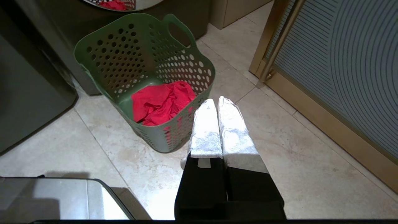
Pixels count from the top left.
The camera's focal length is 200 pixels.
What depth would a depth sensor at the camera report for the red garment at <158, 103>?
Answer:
28.8 in
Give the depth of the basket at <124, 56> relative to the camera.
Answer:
27.9 in
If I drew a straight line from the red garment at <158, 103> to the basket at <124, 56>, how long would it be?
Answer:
8.0 in
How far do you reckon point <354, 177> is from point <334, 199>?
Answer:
5.0 in
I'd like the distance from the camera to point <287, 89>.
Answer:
32.1 in
